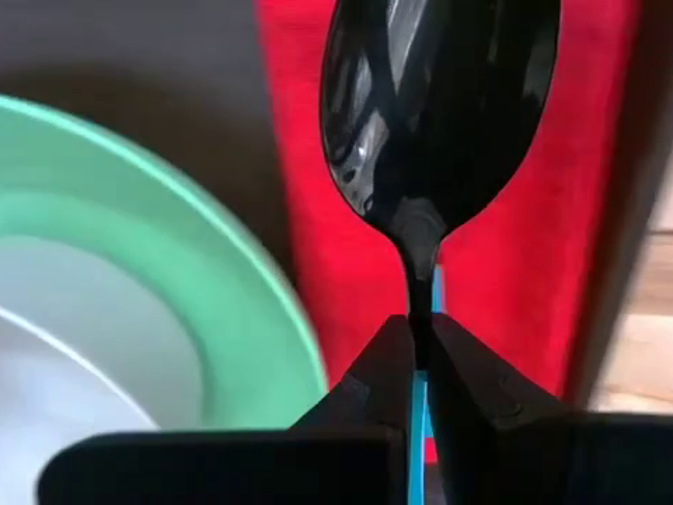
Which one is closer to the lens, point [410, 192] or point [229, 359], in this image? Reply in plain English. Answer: Measured from the camera, the closer of point [410, 192] and point [229, 359] is point [410, 192].
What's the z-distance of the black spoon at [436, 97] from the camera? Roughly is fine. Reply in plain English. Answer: The picture puts the black spoon at [436, 97] at a depth of 9 centimetres.
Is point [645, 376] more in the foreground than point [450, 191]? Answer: no
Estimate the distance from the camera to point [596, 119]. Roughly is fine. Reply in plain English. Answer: Point [596, 119] lies at roughly 14 centimetres from the camera.
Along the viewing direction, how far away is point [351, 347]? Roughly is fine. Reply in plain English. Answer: The picture puts point [351, 347] at a depth of 22 centimetres.
